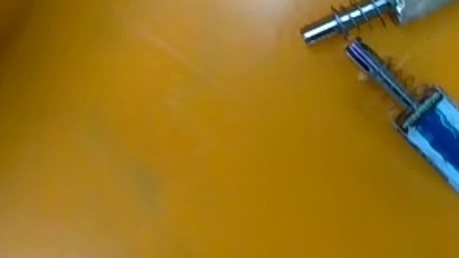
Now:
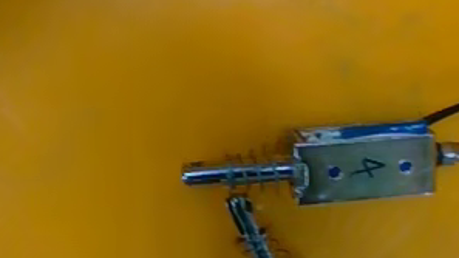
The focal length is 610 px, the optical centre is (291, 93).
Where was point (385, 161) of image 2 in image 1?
out of view
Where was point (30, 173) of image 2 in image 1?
[189, 87]
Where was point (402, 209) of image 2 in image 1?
out of view
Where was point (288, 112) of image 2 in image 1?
out of view
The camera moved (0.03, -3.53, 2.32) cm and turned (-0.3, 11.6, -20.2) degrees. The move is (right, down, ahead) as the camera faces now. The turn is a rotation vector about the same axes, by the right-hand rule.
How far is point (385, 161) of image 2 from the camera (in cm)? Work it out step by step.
Match in image 1: out of view, so can't triangulate
Estimated depth ~ 12.6 cm
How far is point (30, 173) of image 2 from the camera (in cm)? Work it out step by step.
Match in image 1: (189, 87)
Lens distortion: small
With the camera's turn undone = (189, 87) rotated by (0.3, -11.6, 20.2) degrees = (68, 24)
Shift in y = 24 - 173 = -149 px
Pixels from centre = 24 - 93 = -69 px
Depth = (focal length * move down - pixels from centre * move ahead) / shift = (610 * (-3.53) - (-69) * 2.32) / (-149) = (-2153.3 - (-160.08)) / (-149) = -1993.22 / (-149) = 13.4 cm
